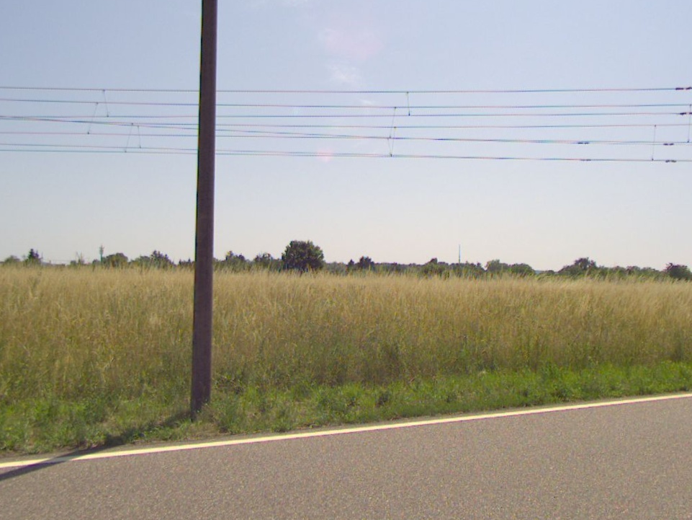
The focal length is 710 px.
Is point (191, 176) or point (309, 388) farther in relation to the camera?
point (309, 388)

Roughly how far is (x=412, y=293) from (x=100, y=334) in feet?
18.7

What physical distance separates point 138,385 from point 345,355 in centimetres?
268

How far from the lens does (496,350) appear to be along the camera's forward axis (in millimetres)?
10625

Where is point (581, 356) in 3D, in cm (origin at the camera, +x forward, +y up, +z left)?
(1127, -144, -362)

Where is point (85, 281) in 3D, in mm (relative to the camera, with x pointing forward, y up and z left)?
(12518, -379, 4723)

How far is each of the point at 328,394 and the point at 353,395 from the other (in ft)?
1.05

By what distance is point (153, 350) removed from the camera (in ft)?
28.6

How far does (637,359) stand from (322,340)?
5551 millimetres

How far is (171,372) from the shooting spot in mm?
8443

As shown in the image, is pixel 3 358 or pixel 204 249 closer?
pixel 204 249

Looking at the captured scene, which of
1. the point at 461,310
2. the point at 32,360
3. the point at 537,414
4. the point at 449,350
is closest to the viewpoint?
the point at 537,414

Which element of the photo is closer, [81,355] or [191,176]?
[191,176]

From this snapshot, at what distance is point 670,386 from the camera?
9.50 meters

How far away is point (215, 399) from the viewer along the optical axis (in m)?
6.83

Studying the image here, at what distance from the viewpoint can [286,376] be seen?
878 cm

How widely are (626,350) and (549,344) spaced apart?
169 cm

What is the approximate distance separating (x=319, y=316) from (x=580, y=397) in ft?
13.8

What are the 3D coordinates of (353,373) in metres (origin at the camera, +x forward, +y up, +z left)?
(9.09, -1.39, -0.07)

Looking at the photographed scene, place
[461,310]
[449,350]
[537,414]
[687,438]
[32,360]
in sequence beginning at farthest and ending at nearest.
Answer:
[461,310]
[449,350]
[32,360]
[537,414]
[687,438]

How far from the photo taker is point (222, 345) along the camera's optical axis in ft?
29.3

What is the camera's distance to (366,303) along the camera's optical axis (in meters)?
12.9

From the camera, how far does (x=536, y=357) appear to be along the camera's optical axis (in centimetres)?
1052
